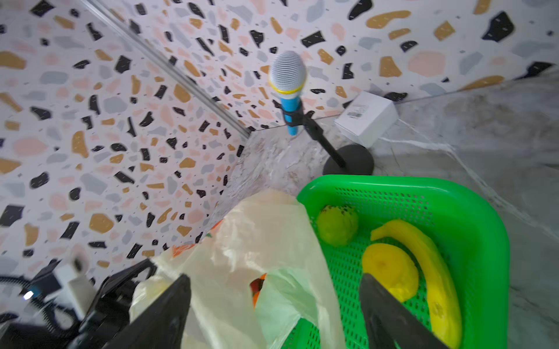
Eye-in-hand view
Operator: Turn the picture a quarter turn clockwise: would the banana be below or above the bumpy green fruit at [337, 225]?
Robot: below
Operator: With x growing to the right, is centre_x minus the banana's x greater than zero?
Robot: no
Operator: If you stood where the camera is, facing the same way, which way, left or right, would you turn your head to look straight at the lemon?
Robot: right
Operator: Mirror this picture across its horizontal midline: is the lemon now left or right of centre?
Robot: right
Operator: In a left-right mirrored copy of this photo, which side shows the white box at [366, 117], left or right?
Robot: left
